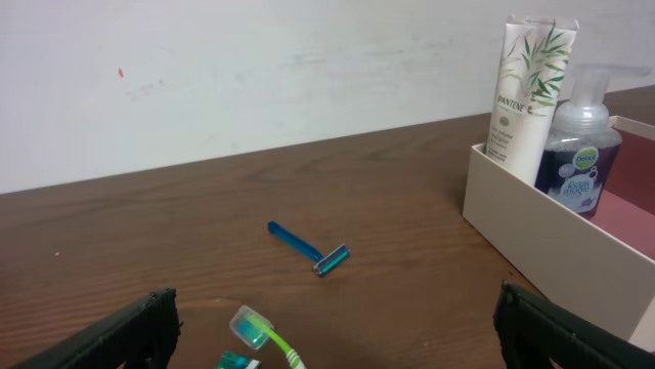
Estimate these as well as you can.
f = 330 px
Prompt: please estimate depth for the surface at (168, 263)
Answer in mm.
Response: Close to 372 millimeters.

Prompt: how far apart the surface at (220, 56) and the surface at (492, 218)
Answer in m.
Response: Looks like 0.450 meters.

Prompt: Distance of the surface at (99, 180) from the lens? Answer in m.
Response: Estimated at 0.569 meters.

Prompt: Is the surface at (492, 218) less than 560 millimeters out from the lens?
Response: Yep

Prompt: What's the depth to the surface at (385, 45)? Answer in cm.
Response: It's 55.8 centimeters away.

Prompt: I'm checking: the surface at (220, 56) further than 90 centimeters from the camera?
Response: Nope

